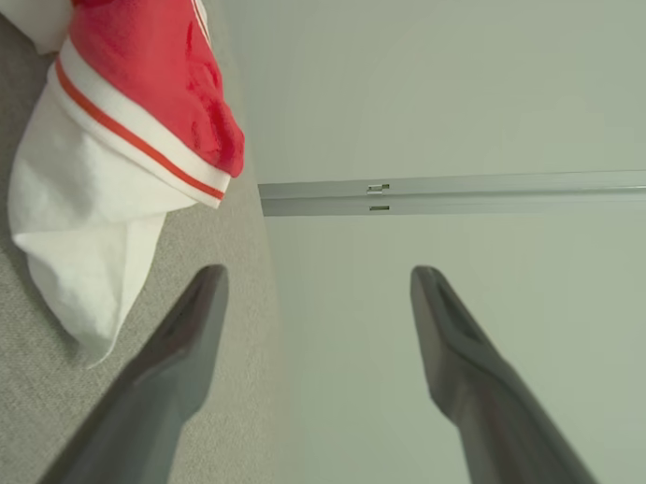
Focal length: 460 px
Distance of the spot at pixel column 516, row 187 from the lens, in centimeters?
66.7 cm
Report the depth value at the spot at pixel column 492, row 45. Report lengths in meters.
0.567 m
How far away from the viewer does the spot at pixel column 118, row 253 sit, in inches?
6.6 in
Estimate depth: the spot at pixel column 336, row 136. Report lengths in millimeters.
682 mm
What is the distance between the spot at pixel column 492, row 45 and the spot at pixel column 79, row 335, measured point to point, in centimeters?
56.9 cm
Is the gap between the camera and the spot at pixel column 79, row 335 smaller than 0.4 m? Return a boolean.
true
